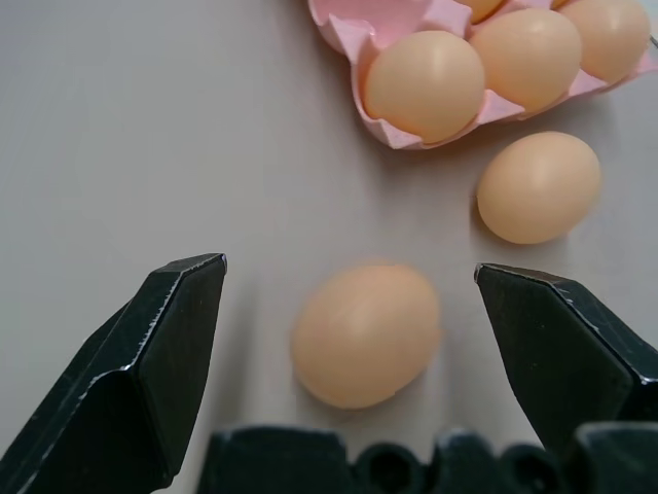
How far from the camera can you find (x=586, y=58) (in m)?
0.161

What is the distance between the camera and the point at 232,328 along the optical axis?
0.422 ft

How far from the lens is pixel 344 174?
6.25 inches

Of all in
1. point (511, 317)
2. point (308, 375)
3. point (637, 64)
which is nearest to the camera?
point (511, 317)

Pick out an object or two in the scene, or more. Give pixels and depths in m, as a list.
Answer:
- egg (367, 333): 0.105 m

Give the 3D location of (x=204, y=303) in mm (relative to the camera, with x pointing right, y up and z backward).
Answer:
(-25, -12, -84)

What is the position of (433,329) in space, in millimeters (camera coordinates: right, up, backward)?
(31, -24, -114)

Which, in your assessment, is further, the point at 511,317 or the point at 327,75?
the point at 327,75

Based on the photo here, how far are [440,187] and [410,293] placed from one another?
66 millimetres

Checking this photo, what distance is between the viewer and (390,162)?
16.5cm

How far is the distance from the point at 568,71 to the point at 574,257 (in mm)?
70

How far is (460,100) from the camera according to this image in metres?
0.135

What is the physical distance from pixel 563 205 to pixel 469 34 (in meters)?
0.079

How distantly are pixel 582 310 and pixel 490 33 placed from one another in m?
0.128

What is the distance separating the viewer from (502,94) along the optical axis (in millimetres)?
150

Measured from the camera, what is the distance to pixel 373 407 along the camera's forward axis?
126mm

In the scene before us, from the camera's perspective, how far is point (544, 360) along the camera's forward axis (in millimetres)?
74

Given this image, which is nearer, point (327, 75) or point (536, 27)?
point (536, 27)
